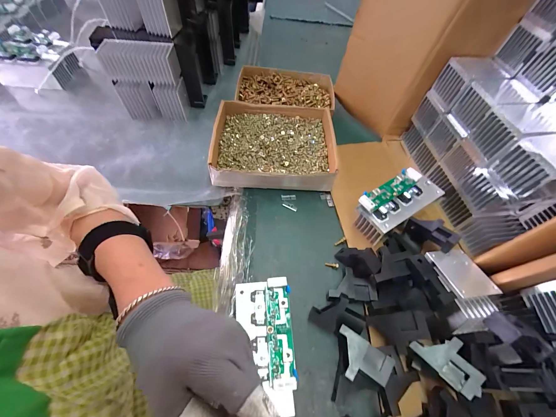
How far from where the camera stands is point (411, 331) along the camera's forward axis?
28.2cm

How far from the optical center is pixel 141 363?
17.2cm

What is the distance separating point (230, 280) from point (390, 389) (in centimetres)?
22.8

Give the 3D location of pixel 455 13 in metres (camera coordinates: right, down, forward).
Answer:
(0.242, -0.266, 0.336)

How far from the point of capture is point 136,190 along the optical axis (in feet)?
1.394

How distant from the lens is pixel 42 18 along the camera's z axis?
74.8cm

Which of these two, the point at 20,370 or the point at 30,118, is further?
the point at 30,118

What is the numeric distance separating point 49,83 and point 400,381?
0.883 metres

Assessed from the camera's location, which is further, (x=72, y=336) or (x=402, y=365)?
(x=402, y=365)

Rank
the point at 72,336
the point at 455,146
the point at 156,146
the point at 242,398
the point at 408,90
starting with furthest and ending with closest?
the point at 156,146 > the point at 408,90 > the point at 455,146 > the point at 72,336 > the point at 242,398

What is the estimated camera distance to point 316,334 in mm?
318

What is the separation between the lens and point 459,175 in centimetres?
38.8

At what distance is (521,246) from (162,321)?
14.87 inches

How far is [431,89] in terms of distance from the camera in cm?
42.1

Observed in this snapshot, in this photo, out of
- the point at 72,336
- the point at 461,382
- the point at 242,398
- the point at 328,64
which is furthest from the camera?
the point at 328,64

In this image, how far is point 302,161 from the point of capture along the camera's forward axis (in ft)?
1.494

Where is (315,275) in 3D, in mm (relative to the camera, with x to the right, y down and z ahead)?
(54, 98, 358)

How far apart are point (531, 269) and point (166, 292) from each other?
0.380 metres

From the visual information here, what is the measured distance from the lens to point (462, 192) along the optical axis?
1.264ft

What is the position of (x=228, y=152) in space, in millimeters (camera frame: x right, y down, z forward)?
(-90, -101, 447)

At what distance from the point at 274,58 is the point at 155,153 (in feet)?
2.282

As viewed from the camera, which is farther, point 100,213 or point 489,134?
point 489,134

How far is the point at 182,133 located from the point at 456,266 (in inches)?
21.01
